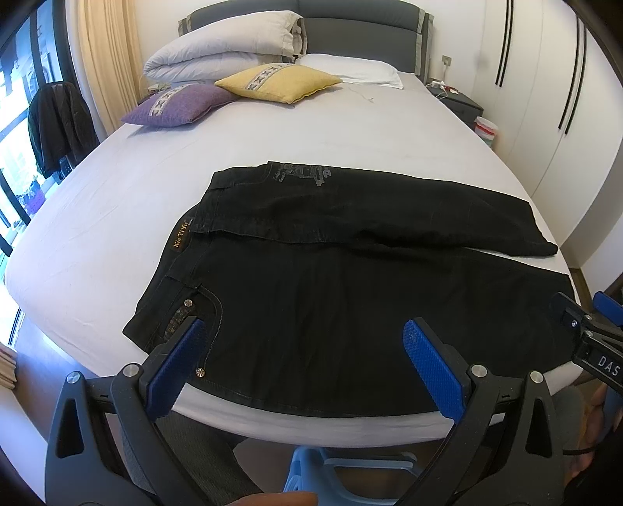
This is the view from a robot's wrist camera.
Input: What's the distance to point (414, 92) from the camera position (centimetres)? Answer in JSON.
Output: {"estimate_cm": 118.1}
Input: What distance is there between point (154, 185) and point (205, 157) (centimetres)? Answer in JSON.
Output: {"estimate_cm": 18.0}
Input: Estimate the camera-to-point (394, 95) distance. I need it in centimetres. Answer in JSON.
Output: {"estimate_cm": 108.3}
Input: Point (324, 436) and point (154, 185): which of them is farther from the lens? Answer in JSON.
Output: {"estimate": "point (154, 185)"}
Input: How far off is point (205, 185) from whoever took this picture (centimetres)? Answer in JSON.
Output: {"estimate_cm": 57.7}
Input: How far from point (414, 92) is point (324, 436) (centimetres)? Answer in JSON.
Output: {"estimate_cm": 173.8}
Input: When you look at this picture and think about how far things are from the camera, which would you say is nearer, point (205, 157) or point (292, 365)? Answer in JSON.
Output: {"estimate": "point (292, 365)"}
